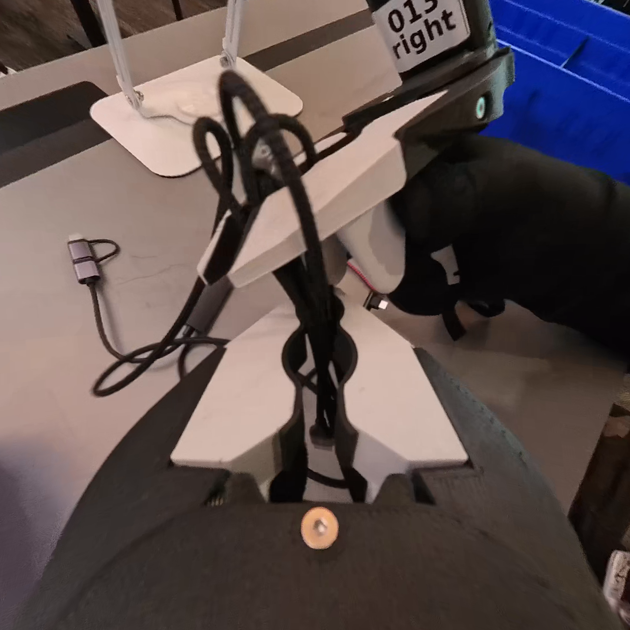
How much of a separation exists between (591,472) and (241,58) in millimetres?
668

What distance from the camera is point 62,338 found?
250 mm

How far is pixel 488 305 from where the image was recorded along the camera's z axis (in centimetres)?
28.1

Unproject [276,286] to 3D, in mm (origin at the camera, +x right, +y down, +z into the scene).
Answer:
(-37, -27, 287)

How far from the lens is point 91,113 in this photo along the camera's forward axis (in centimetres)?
37.0

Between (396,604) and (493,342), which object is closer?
(396,604)

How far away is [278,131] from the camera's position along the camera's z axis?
0.081 m

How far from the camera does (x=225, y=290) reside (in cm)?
27.5

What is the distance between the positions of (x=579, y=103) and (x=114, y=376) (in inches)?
20.42

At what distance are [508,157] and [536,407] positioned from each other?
21.4 centimetres

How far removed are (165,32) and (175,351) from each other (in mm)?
521

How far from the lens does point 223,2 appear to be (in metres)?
2.036

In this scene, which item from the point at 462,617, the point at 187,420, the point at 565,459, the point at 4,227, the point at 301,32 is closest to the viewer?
the point at 462,617

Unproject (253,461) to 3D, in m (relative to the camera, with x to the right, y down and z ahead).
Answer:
(-0.013, 0.032, 0.065)

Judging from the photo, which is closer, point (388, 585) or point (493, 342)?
point (388, 585)

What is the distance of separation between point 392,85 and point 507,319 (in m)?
0.397

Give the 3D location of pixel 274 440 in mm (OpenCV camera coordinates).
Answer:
(-9, 28, 67)

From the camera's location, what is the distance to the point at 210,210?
0.323 metres

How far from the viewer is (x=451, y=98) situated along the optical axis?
0.097m

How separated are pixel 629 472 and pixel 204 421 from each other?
0.385m

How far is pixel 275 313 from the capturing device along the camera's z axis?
0.366ft

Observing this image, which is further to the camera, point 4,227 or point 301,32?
point 301,32

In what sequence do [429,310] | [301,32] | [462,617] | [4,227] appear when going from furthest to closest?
1. [301,32]
2. [4,227]
3. [429,310]
4. [462,617]
